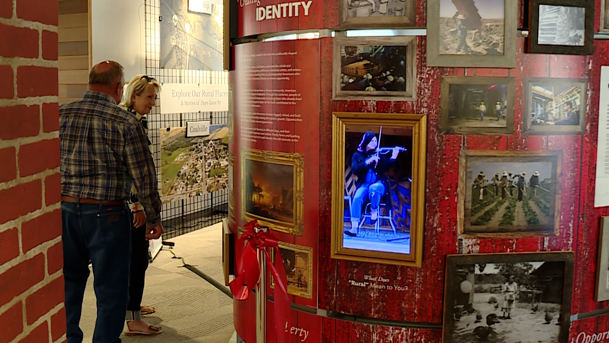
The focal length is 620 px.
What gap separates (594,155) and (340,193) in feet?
3.58

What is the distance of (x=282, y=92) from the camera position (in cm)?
278

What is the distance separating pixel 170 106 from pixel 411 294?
435cm

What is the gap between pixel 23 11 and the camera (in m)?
1.27

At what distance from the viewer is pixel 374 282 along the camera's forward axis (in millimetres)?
2664

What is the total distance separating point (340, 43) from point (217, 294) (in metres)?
2.93

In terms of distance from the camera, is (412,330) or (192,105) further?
(192,105)

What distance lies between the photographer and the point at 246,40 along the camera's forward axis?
3017 millimetres

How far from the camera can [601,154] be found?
8.82 ft

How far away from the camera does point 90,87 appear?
3.44 m

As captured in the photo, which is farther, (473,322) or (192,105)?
(192,105)

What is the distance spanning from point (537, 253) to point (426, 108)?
2.55ft

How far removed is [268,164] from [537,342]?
141cm

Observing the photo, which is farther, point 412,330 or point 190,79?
point 190,79

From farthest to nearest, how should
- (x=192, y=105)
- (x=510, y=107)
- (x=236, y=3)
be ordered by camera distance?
(x=192, y=105) → (x=236, y=3) → (x=510, y=107)

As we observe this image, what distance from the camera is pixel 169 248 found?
614 centimetres

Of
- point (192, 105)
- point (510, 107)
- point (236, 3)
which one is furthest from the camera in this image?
point (192, 105)

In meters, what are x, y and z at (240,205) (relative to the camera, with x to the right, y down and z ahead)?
(-0.32, 0.17, 3.11)

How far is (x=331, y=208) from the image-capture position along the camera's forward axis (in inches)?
105

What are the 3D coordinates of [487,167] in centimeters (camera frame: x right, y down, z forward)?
(75, -2, 255)

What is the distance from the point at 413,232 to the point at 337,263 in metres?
0.36

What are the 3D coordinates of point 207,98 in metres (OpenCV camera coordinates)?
(-1.10, -0.83, 7.01)

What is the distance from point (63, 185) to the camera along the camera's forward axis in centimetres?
328
